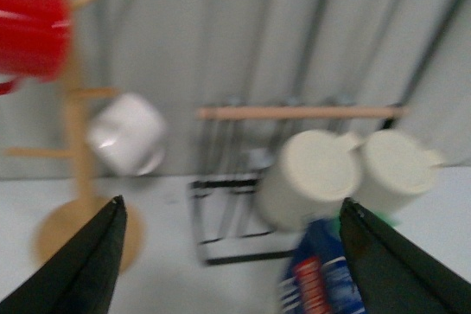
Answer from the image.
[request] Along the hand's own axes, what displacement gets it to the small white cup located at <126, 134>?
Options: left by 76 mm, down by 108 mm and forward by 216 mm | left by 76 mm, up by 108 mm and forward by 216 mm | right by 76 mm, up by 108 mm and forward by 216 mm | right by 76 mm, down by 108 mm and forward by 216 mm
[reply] left by 76 mm, down by 108 mm and forward by 216 mm
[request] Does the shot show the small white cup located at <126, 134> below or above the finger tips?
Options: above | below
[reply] above
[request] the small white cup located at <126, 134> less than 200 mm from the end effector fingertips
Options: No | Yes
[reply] No
